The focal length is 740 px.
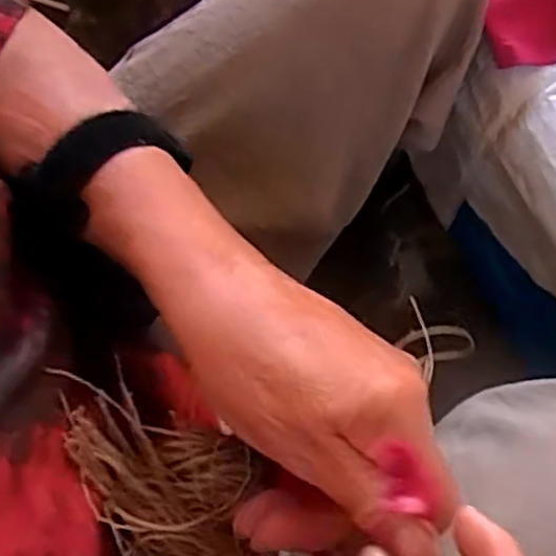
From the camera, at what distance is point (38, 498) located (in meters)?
0.262

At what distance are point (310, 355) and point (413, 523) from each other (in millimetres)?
63

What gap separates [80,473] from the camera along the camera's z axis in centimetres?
28.1

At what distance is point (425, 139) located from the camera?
49.3 cm

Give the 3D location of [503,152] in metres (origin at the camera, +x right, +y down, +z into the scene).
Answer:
(0.153, -0.085, 0.480)

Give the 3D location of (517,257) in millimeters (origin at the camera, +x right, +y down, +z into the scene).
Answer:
(185, -16, 553)

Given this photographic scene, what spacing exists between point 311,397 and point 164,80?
0.766ft

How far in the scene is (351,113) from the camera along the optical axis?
408 mm

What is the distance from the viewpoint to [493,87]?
0.470 metres

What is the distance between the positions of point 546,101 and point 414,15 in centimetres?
12.0

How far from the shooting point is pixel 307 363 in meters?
0.254

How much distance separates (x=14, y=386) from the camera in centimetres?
26.9

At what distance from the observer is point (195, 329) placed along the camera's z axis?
0.869 ft

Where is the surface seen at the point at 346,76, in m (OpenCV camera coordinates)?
(0.037, -0.111, 0.394)

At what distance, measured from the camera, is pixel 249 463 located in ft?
1.013

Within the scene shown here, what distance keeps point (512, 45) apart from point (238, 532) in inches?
12.70
